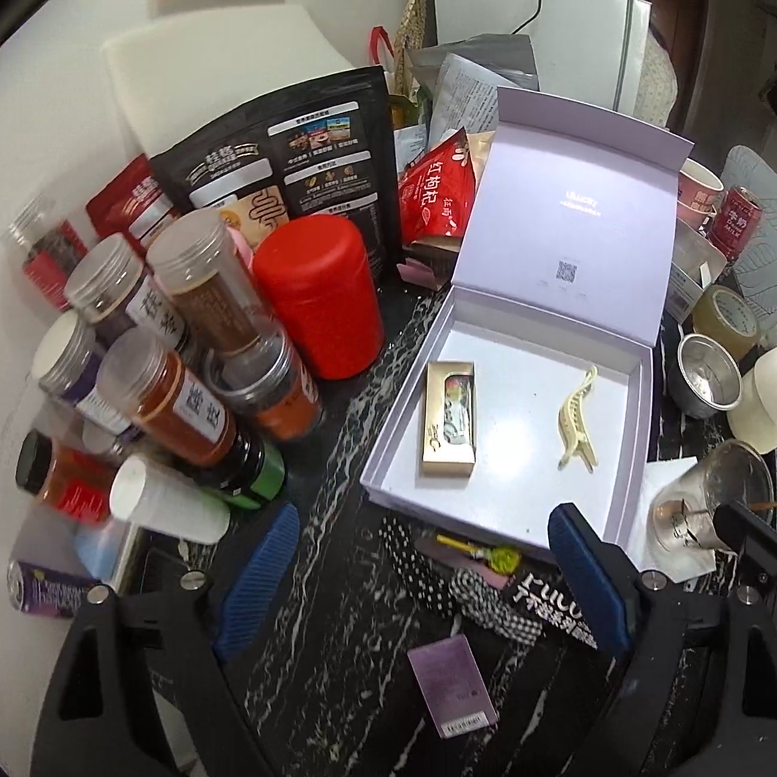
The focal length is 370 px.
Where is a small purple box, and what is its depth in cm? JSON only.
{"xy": [446, 670], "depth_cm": 24.1}
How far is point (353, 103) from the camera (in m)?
0.251
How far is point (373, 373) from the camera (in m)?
0.393
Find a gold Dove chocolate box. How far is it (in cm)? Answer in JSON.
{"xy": [449, 392], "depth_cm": 32.8}
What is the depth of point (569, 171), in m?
0.317
